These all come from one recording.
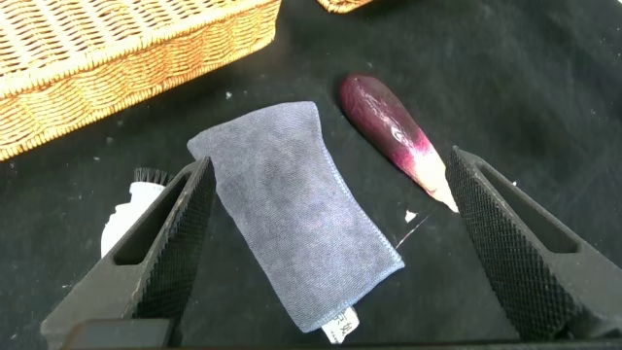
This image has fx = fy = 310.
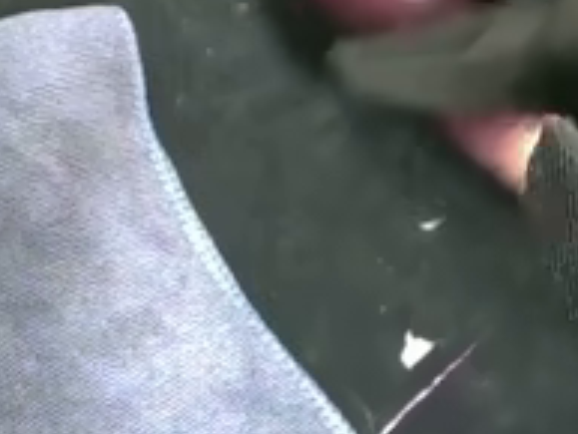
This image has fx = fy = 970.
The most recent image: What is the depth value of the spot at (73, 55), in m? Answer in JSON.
{"value_m": 0.273}
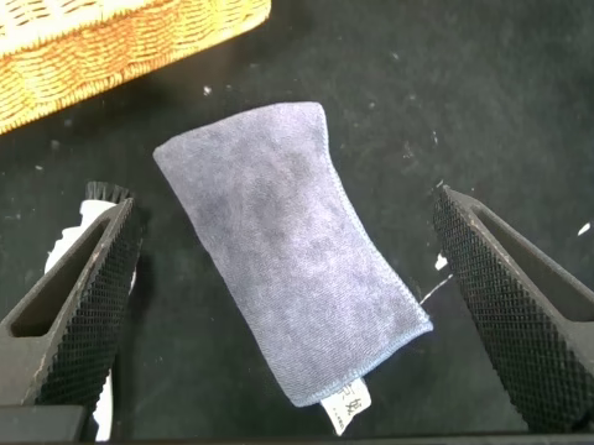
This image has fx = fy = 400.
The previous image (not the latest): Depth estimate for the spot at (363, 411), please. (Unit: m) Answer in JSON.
{"value_m": 0.302}
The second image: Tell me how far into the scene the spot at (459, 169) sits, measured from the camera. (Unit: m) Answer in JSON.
{"value_m": 0.351}
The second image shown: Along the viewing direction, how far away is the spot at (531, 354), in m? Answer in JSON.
{"value_m": 0.337}
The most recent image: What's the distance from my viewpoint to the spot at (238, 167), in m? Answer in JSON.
{"value_m": 0.228}
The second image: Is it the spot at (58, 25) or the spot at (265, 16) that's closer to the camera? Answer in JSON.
{"value": "spot at (58, 25)"}
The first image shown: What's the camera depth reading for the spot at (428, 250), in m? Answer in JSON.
{"value_m": 0.291}
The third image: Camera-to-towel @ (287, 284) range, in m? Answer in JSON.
{"value_m": 0.227}
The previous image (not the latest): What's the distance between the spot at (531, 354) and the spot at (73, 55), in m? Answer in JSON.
{"value_m": 0.178}
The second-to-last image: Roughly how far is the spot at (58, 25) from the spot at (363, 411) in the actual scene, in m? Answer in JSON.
{"value_m": 0.147}
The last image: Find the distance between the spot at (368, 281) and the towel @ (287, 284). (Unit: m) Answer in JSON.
{"value_m": 0.055}
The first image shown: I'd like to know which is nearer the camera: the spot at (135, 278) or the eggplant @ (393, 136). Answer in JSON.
{"value": "spot at (135, 278)"}
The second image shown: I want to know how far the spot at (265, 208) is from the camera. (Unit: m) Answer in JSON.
{"value_m": 0.312}
